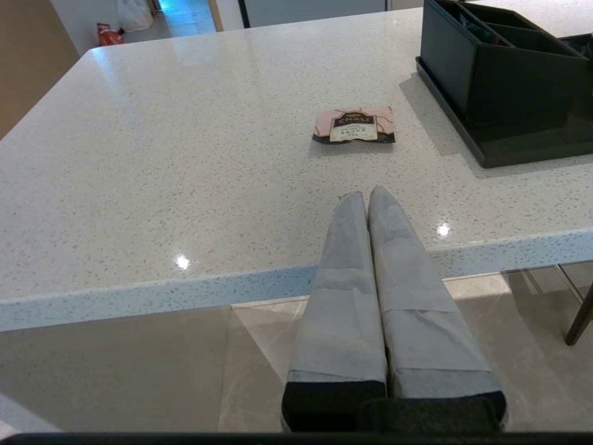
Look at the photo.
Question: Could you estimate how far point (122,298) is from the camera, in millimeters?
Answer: 336 millimeters or so.

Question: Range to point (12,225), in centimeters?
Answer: Estimated at 40.9 centimeters.

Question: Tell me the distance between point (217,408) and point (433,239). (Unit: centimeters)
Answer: Just about 99.4 centimeters.

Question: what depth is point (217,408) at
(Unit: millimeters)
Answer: Maybe 1111 millimeters.

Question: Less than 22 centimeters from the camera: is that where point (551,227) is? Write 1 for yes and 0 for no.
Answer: 0

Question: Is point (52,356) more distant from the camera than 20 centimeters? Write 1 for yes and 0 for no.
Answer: 1

